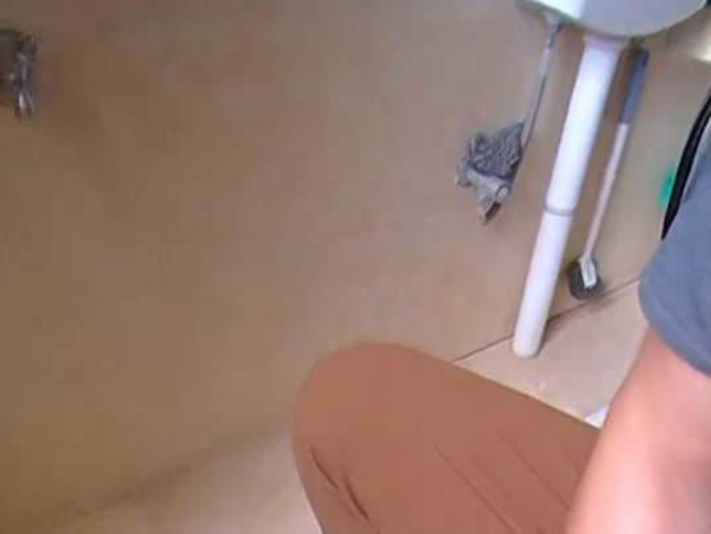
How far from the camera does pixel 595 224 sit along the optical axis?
4.506 ft

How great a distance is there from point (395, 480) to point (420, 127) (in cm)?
65.6

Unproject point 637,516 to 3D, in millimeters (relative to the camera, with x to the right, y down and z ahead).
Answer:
(142, 125, 371)

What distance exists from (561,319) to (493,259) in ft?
0.87

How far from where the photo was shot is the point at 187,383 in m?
1.04

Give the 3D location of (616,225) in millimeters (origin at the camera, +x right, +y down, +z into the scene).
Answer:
(497, -79, 1408)

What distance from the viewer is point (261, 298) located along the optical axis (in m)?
1.03

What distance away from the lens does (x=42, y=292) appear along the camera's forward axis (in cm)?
82.6

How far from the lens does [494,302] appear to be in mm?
1306

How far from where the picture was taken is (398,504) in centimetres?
47.3

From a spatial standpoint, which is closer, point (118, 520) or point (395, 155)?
point (118, 520)

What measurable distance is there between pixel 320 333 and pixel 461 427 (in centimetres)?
66.6

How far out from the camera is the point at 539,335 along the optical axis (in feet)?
4.34

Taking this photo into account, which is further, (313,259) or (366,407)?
(313,259)

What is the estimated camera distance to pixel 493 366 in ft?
4.45

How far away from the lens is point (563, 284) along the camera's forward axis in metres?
1.40

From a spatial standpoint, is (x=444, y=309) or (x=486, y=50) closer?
(x=486, y=50)

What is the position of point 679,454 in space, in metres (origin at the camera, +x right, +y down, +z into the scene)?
(0.161, 0.093, 0.367)

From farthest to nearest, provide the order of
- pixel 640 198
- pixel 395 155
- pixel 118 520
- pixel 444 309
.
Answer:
1. pixel 640 198
2. pixel 444 309
3. pixel 395 155
4. pixel 118 520

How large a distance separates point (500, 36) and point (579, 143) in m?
0.20

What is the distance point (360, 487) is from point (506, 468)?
9.5 centimetres

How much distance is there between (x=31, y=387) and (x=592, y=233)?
990 millimetres

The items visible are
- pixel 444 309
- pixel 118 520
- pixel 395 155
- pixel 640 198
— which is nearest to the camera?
pixel 118 520
